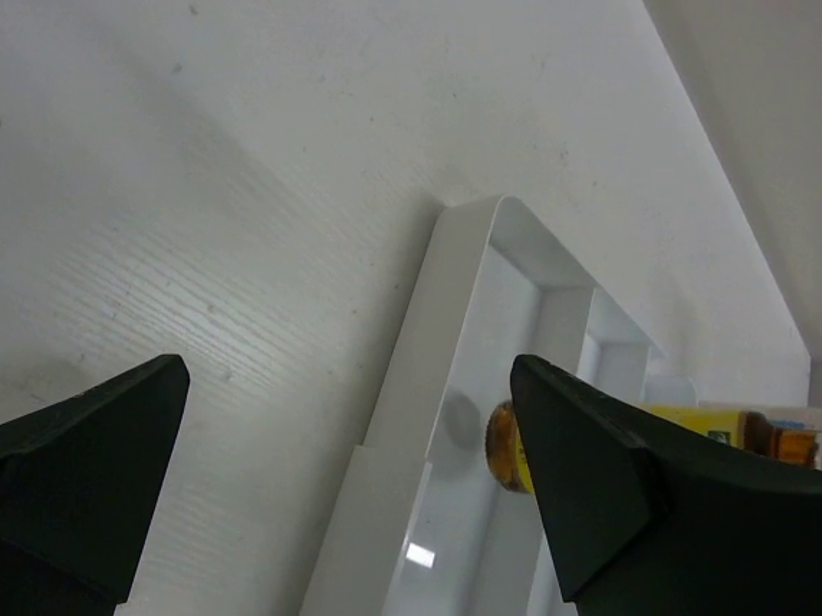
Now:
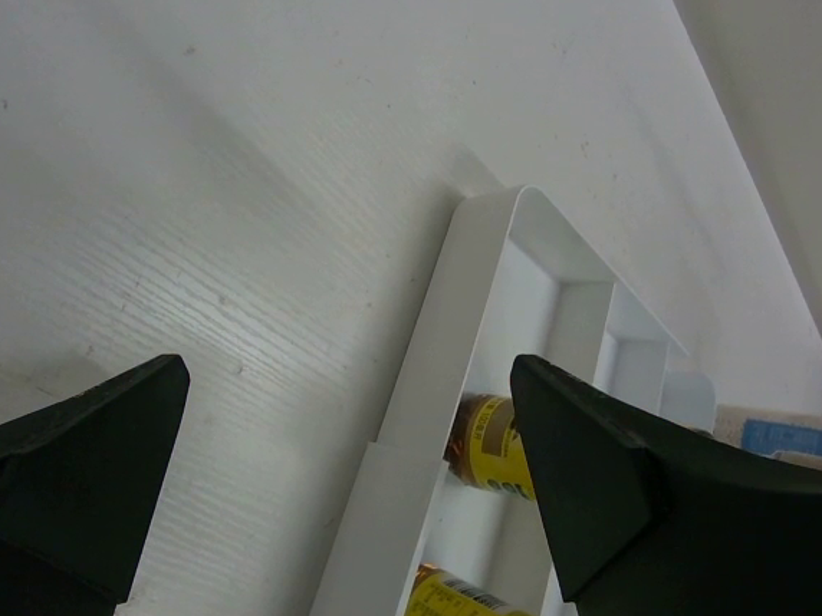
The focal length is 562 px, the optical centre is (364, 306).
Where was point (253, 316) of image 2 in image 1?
[241, 324]
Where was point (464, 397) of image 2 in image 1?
[446, 400]
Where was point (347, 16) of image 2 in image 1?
[330, 33]
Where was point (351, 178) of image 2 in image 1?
[335, 189]
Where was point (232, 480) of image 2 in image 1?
[221, 483]
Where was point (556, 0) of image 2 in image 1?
[535, 15]
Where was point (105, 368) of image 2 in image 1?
[96, 375]
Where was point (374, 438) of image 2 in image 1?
[360, 441]
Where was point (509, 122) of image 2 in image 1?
[490, 133]
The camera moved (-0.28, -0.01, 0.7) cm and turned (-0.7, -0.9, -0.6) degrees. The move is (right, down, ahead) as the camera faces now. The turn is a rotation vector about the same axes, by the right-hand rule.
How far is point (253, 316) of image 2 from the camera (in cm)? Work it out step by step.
Match in image 1: (241, 324)
Lens distortion: small
Corrected for the turn = (241, 324) rotated by (0.7, 0.9, 0.6) degrees = (250, 316)
Parallax in x = 250 - 253 = -3 px, too small to triangulate
Estimated depth ~ 20.4 cm
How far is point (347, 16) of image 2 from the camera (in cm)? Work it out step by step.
Match in image 1: (330, 33)
Lens distortion: small
Corrected for the turn = (330, 33) rotated by (0.7, 0.9, 0.6) degrees = (342, 24)
Parallax in y = 24 - 16 = 8 px, too small to triangulate
Estimated depth ~ 23.6 cm
